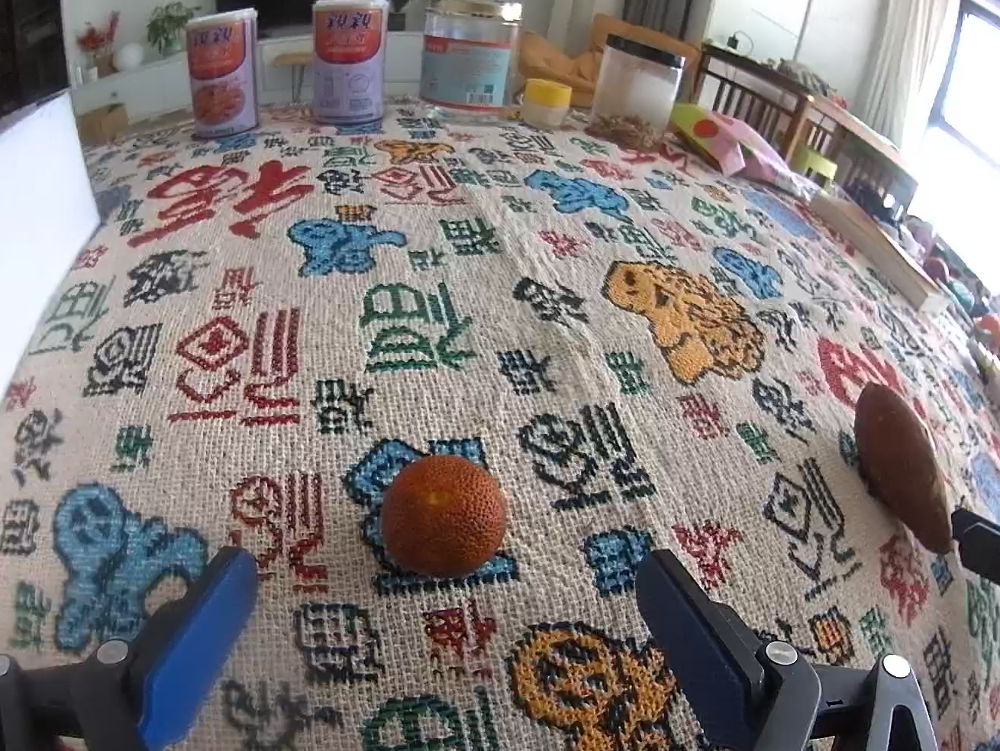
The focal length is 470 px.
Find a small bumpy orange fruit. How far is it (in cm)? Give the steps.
Pixel: (445, 516)
Edges: (379, 516), (507, 516)
Apparent span = 507 − 379 = 128 px
Real span ≈ 3.2 cm
Distance = focal length × real span ÷ apparent span = 470 × 3.2 ÷ 128 = 11.8 cm
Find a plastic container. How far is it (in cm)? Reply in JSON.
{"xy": [638, 92], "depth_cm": 36.5}
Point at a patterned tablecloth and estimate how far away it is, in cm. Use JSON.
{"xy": [418, 280], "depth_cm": 20.9}
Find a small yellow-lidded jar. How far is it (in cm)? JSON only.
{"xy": [546, 104], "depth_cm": 37.9}
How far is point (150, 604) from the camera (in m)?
0.108
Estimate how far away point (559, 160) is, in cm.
33.2
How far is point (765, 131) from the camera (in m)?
1.426
